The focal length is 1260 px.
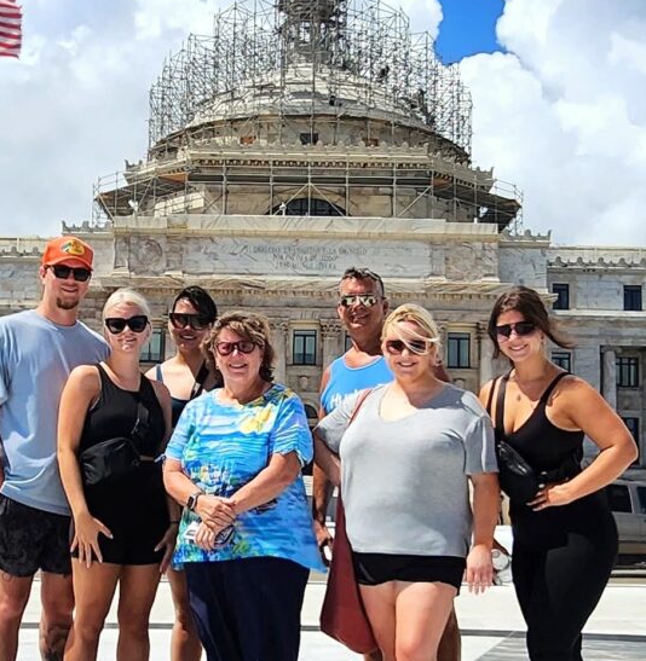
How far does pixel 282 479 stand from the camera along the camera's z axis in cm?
521

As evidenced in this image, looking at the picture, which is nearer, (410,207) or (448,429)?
(448,429)

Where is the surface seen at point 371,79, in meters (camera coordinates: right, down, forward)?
(2.79, -14.37, 72.30)

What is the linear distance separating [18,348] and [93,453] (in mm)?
706

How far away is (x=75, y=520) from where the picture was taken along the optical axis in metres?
5.43

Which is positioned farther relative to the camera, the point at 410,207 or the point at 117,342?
the point at 410,207

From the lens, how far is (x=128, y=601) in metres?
5.61

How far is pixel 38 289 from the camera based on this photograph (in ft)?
209

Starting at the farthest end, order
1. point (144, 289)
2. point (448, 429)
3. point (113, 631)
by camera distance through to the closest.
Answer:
point (144, 289) > point (113, 631) > point (448, 429)

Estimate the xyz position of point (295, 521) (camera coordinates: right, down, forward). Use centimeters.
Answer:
(-12, 81, 532)

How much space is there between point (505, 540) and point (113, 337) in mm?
29155

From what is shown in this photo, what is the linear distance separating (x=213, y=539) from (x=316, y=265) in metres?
56.5

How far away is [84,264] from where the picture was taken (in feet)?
19.8

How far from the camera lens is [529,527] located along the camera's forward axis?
5.22 meters

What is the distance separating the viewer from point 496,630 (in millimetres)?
11124

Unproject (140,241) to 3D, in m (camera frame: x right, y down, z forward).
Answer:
(-8.87, -4.36, 61.23)

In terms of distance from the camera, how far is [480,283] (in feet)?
198

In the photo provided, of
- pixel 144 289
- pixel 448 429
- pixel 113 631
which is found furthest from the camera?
pixel 144 289

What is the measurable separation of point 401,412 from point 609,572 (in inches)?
43.7

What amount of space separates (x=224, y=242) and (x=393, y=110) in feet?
46.0

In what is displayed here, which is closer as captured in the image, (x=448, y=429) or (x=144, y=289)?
(x=448, y=429)

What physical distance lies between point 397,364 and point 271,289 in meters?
55.8

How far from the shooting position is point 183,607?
5989 millimetres
